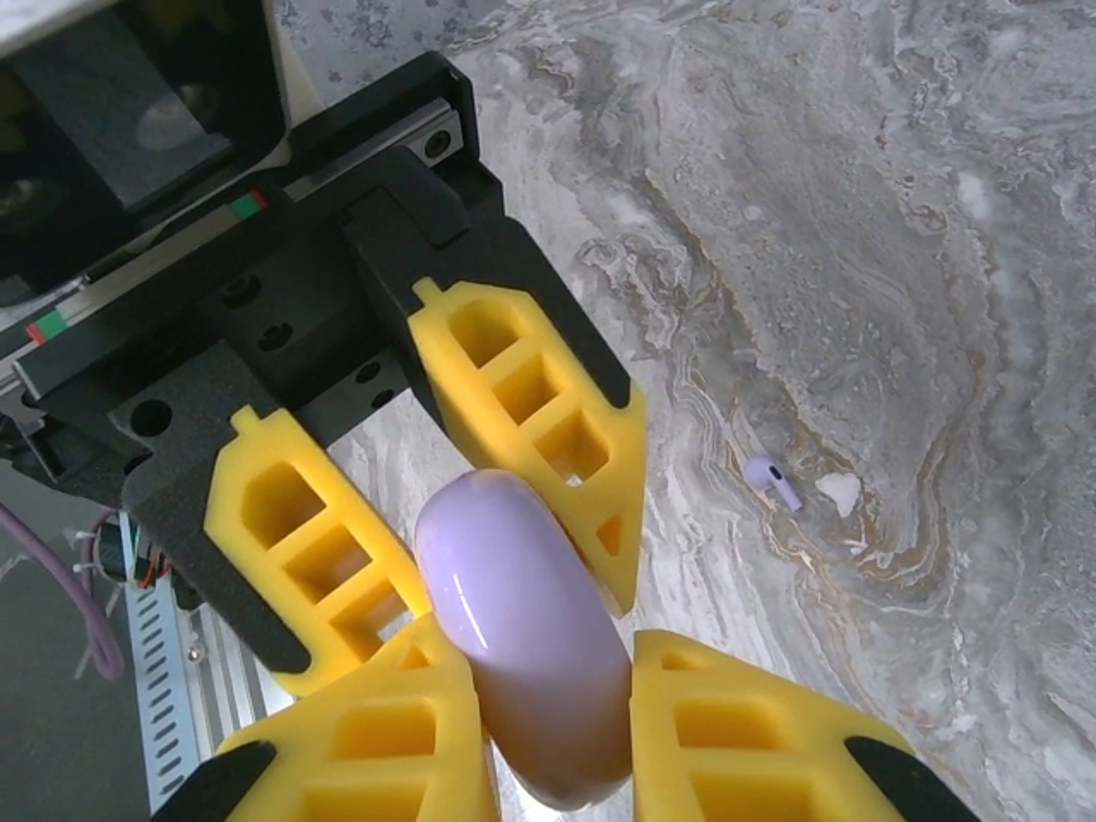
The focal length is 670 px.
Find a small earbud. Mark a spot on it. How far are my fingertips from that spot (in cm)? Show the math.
Where the fingertips would meet: pixel (558, 664), depth ≈ 9.4 cm
Small earbud: pixel (759, 471), depth ≈ 33.1 cm
Forward = object depth − fingertip depth = 33.1 − 9.4 = 23.7 cm
Right of the fingertips ≈ 10.2 cm
Down from the fingertips ≈ -0.5 cm
Distance = √(forward² + right² + down²) = √(23.7² + 10.2² + (-0.5)²) = 25.8 cm
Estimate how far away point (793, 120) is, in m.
0.418
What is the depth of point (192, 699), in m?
0.411
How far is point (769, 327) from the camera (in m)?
0.367
